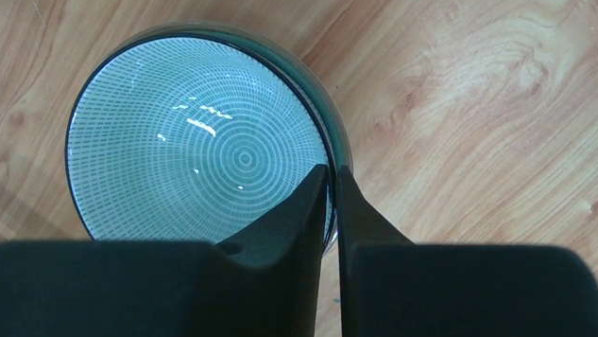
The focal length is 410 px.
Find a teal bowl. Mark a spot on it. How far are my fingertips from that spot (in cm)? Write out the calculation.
Where the fingertips would meet: pixel (331, 174), depth ≈ 14.9 cm
Teal bowl: pixel (205, 123), depth ≈ 18.4 cm
Forward = object depth − fingertip depth = 18.4 − 14.9 = 3.5 cm
Right of the fingertips ≈ -5.9 cm
Down from the fingertips ≈ -1.8 cm
Total distance = √(forward² + right² + down²) = √(3.5² + (-5.9)² + (-1.8)²) = 7.1 cm
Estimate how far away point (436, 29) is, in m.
0.20
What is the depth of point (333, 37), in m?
0.21
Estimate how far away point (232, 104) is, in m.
0.18
